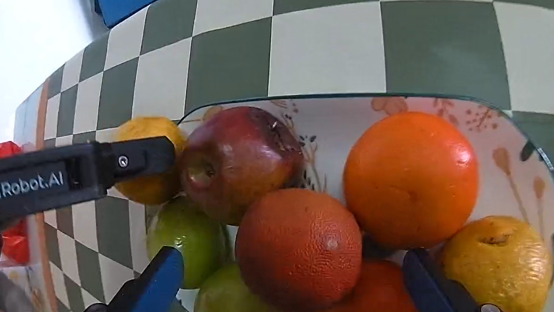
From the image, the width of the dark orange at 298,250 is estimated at 50 mm.
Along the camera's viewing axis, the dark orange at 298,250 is 97 mm out.
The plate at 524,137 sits 106 mm from the camera.
